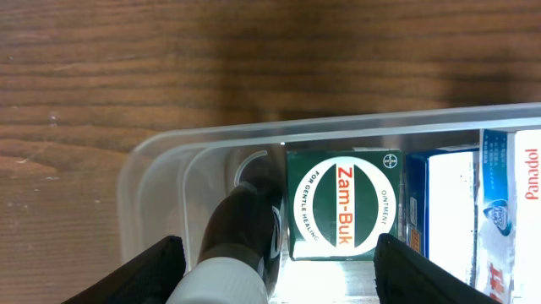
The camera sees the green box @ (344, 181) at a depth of 15.0 centimeters.
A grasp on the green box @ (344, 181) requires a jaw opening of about 6.0 centimeters.
